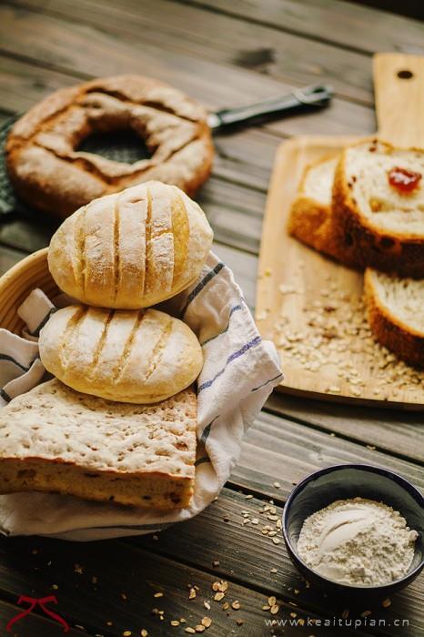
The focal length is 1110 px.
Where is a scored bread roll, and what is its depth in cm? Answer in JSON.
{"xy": [130, 247], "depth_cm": 92.8}
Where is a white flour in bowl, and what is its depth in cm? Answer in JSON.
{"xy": [358, 542], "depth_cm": 87.0}
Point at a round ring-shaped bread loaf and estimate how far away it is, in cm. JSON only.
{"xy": [106, 112], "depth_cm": 124.3}
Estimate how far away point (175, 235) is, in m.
0.94
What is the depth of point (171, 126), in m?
1.23
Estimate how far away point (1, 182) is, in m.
1.25
